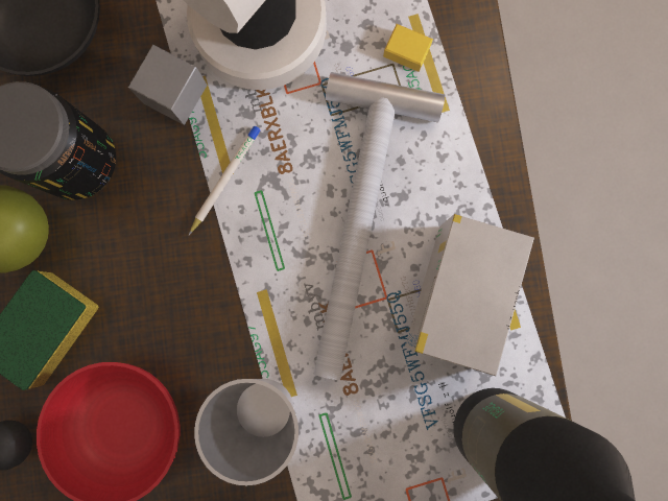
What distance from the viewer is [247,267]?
0.57 m

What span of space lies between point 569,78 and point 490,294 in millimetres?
1116

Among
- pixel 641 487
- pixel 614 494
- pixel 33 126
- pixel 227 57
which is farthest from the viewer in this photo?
pixel 641 487

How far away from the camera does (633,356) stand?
1.36m

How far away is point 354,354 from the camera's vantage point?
22.26 inches

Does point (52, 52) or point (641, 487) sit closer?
point (52, 52)

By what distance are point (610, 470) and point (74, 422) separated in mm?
447

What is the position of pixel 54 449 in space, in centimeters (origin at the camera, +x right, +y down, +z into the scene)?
(-24.6, 17.5, 53.2)

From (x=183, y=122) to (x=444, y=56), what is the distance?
10.35 inches

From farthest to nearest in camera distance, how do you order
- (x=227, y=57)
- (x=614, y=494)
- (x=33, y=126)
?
(x=227, y=57) → (x=33, y=126) → (x=614, y=494)

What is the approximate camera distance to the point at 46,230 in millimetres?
550

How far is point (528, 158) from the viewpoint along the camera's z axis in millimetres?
1407

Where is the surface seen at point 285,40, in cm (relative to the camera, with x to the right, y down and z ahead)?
(-4.5, -19.5, 56.0)

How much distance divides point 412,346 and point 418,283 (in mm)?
79

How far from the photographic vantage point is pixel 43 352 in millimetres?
534

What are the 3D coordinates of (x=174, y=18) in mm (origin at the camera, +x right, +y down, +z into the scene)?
(-158, -231, 599)

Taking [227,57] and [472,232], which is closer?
[472,232]

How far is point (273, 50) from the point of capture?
559mm

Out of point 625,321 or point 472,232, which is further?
point 625,321

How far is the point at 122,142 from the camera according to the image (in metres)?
0.59

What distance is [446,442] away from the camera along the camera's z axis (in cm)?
55.7

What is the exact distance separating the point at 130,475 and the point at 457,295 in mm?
333

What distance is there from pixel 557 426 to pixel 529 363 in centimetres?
18.9
